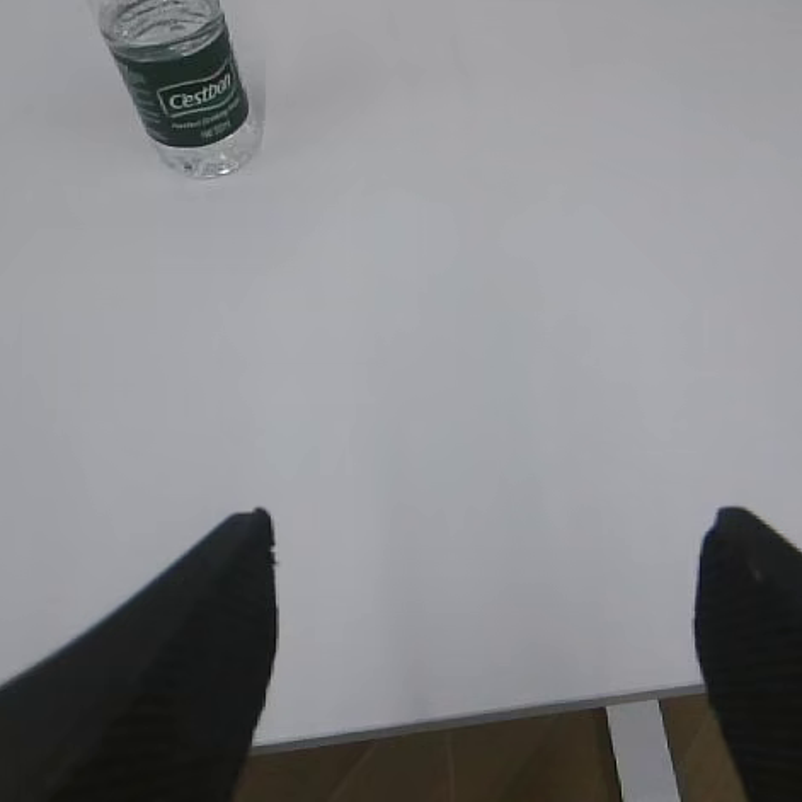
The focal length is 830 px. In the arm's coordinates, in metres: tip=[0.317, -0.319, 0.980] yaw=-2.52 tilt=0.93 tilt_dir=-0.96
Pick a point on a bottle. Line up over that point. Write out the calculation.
Bottle: at (167, 36)
Where the gripper would land: (461, 715)
Offset right in the image: about -0.143 m
Offset up in the image: about 0.299 m
Image right, in the arm's axes = (cos(yaw), sin(yaw)) = (cos(-2.52), sin(-2.52)) = (-0.813, -0.582)
Image up, in the arm's axes = (-sin(yaw), cos(yaw)) = (0.582, -0.813)
Move = offset right * image right + offset up * image up = -0.143 * (-0.813, -0.582) + 0.299 * (0.582, -0.813) = (0.290, -0.160) m
New position = tip + move = (0.317, -0.319) + (0.290, -0.160) = (0.607, -0.479) m
Length of the move = sqrt(0.290^2 + (-0.160)^2) = 0.331 m
Lined up to begin with (within 0.02 m)? 0.331 >= 0.02, so no
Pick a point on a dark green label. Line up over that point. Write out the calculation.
Dark green label: at (189, 99)
Where the gripper would land: (461, 715)
Offset right in the image: about -0.140 m
Offset up in the image: about 0.292 m
Image right, in the arm's axes = (cos(yaw), sin(yaw)) = (cos(-2.52), sin(-2.52)) = (-0.813, -0.582)
Image up, in the arm's axes = (-sin(yaw), cos(yaw)) = (0.582, -0.813)
Move = offset right * image right + offset up * image up = -0.140 * (-0.813, -0.582) + 0.292 * (0.582, -0.813) = (0.284, -0.156) m
New position = tip + move = (0.317, -0.319) + (0.284, -0.156) = (0.601, -0.475) m
Length of the move = sqrt(0.284^2 + (-0.156)^2) = 0.324 m
Lined up to begin with (within 0.02 m)? 0.324 >= 0.02, so no
